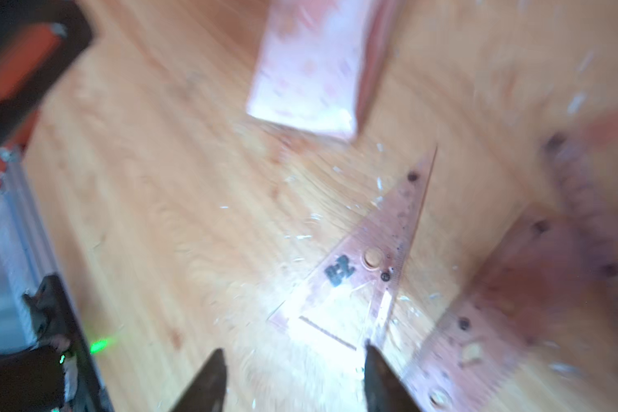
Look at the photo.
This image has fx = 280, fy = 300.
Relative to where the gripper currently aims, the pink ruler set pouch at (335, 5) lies 21 mm to the right and 112 mm up.
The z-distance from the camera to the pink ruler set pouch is 152 mm.
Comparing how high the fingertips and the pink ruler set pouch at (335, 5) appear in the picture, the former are lower.
